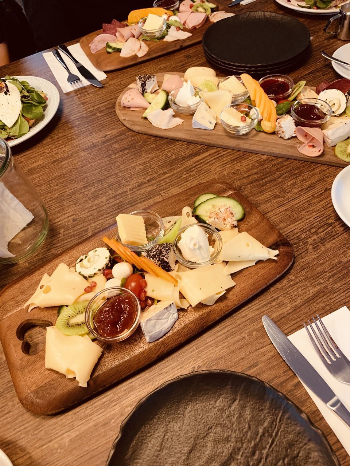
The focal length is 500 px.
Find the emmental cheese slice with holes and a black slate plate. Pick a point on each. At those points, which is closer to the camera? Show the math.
Emmental cheese slice with holes: pixel (59, 288), depth ~ 71.6 cm
Black slate plate: pixel (256, 39), depth ~ 105.3 cm
Comparison: 71.6 < 105.3
Closer to the camera: emmental cheese slice with holes
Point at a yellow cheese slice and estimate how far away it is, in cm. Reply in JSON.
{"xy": [71, 355], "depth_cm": 65.8}
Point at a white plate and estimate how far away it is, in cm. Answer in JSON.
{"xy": [47, 109], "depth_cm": 100.4}
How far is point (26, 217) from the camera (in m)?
0.80
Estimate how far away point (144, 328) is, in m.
0.66
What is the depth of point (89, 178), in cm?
91.3
